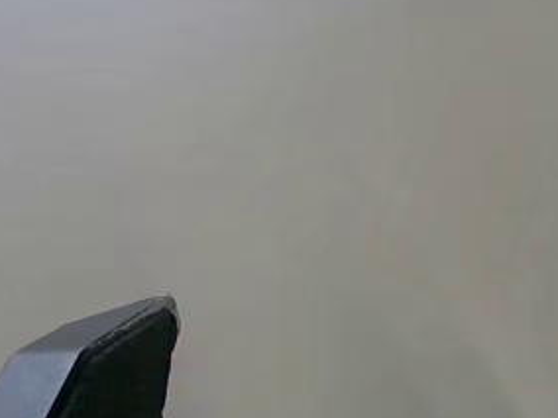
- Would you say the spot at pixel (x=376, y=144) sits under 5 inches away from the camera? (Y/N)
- N
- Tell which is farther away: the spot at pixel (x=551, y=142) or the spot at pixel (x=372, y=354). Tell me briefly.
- The spot at pixel (x=551, y=142) is the more distant one.
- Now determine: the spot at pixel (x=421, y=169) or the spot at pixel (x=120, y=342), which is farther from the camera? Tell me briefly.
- The spot at pixel (x=421, y=169) is the farther one.
